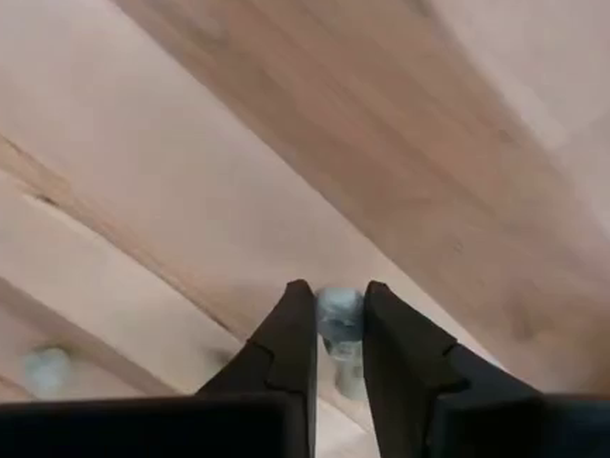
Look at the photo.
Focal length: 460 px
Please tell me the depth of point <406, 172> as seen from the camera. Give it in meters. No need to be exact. About 0.10 m.
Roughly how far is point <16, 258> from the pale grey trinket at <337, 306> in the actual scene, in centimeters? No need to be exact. About 9 cm.
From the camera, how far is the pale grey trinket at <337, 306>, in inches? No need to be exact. About 4 in.
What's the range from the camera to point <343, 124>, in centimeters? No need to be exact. About 10 cm.
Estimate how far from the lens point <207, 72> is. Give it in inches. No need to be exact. About 4 in.
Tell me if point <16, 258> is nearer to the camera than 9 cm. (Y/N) N.
